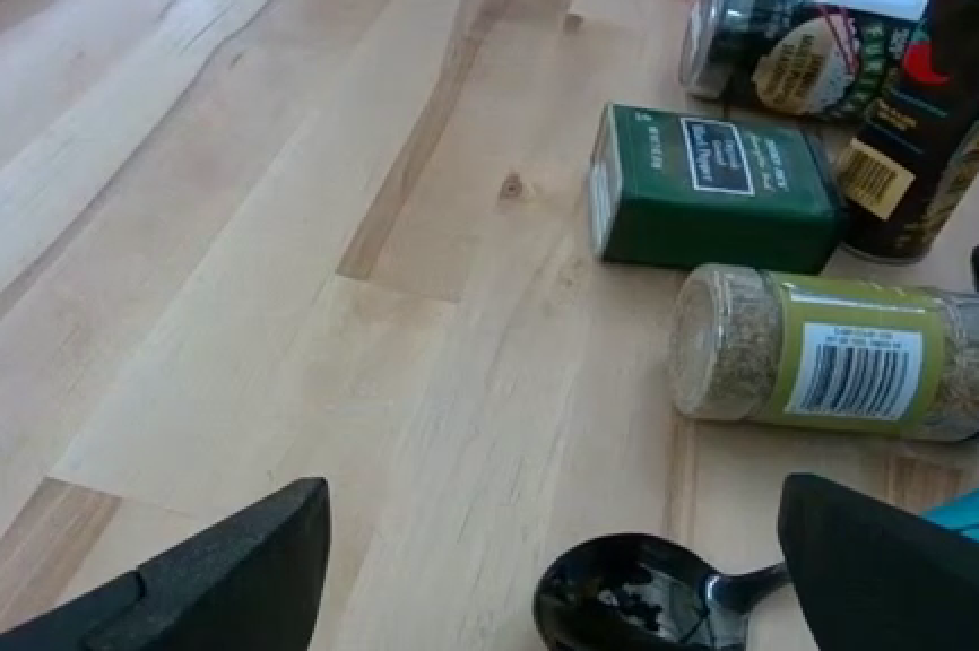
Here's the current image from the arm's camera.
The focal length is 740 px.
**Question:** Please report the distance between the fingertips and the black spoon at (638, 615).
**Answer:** 2.5 in.

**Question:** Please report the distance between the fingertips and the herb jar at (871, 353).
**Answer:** 5.0 in.

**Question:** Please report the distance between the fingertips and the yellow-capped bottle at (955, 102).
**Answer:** 8.5 in.

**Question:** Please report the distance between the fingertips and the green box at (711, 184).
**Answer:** 6.8 in.

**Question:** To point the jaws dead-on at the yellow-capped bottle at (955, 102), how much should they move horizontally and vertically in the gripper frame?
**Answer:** Right by 5.5 in and up by 2.3 in.

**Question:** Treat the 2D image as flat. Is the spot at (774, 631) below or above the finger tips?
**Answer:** Below.

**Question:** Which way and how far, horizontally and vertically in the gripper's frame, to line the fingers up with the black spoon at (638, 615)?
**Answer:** Right by 0.9 in and down by 1.9 in.

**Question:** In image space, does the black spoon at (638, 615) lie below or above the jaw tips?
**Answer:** Below.

